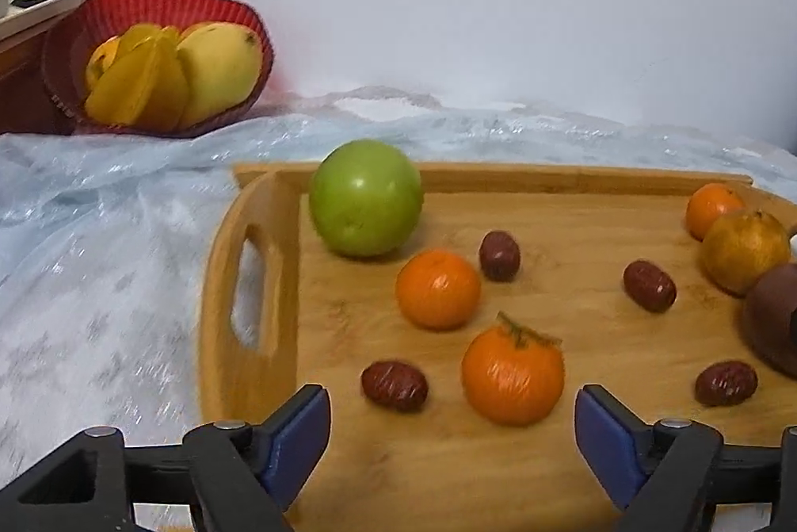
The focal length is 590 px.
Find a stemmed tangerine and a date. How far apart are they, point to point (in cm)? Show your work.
Stemmed tangerine: at (512, 375), depth ~ 21.3 cm
Date: at (394, 384), depth ~ 21.6 cm
Offset in the image plane ~ 4.4 cm
Depth offset = 21.6 - 21.3 = 0.3 cm
Straight-line distance = sqrt(offset in the image plane**2 + depth offset**2) = sqrt(4.4**2 + 0.3**2) = 4.4 cm
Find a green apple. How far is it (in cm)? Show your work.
Location: (367, 197)
Opposite edges: (366, 139), (366, 258)
Apparent span = 258 - 139 = 119 px
True span ~ 6.0 cm
Distance = focal length * true span / apparent span = 590 * 6.0 / 119 = 29.7 cm
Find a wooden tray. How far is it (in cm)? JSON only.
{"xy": [451, 498], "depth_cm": 19.4}
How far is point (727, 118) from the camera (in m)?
0.738
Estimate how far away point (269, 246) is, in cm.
28.9
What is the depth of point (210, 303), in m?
0.215
